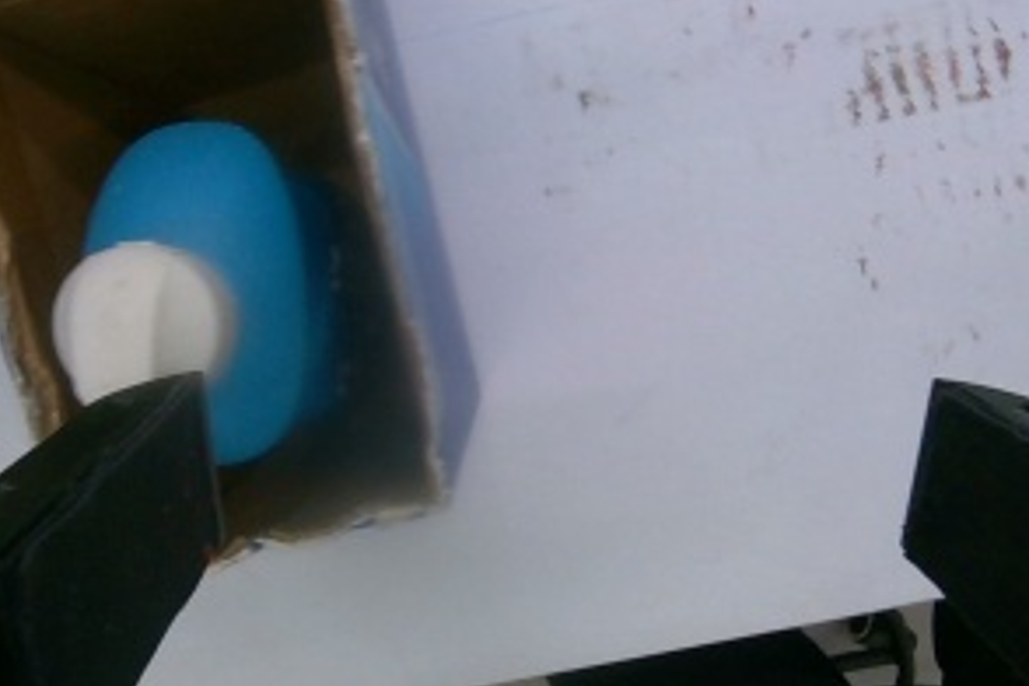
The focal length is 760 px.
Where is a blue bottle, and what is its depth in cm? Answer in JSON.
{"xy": [215, 295], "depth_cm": 15.4}
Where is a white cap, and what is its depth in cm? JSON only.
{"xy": [141, 323], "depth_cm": 14.0}
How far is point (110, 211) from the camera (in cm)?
16.9
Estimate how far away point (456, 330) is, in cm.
34.4
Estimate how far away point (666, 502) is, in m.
0.35
